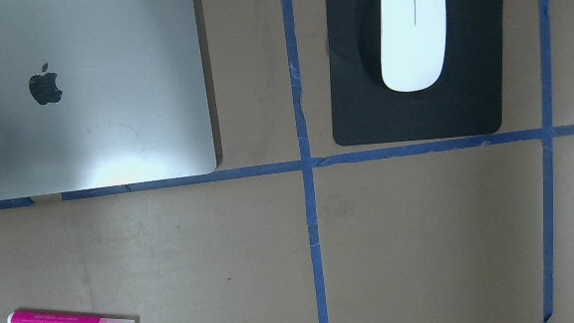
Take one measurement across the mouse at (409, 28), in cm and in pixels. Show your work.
Real size ≈ 5.9 cm
Endpoints: (381, 28), (445, 28)
Size in the image = 445 − 381 = 64 px
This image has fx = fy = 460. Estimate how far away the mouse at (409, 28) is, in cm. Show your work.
Distance = focal length × real size / size in the image = 460 × 5.9 / 64 = 42.4 cm
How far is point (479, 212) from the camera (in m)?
0.471
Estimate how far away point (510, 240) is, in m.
0.477
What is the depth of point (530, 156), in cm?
45.9
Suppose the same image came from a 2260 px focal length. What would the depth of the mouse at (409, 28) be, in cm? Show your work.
Distance = focal length × real size / size in the image = 2260 × 5.9 / 64 = 208.3 cm
